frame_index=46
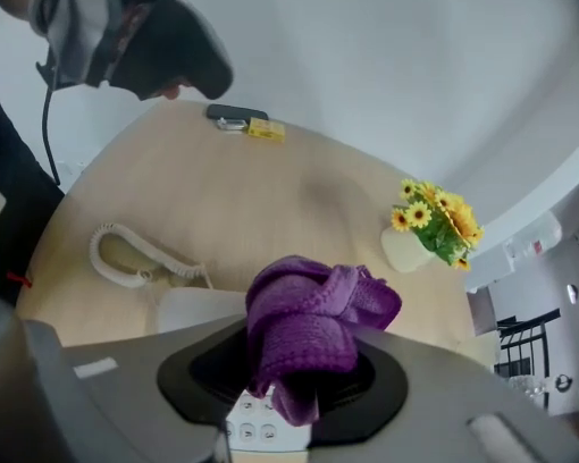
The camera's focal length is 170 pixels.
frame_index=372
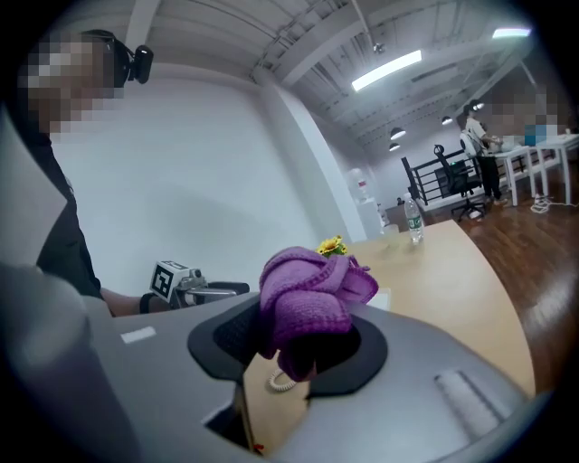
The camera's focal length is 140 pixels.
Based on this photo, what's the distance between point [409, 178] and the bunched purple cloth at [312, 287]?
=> 173.5 inches
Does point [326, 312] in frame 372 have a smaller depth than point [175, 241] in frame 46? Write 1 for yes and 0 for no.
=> 1
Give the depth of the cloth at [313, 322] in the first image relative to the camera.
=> 2.7 inches
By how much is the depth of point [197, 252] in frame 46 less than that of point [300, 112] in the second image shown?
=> 42.8 inches
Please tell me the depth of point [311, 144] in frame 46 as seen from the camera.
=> 18.0 inches
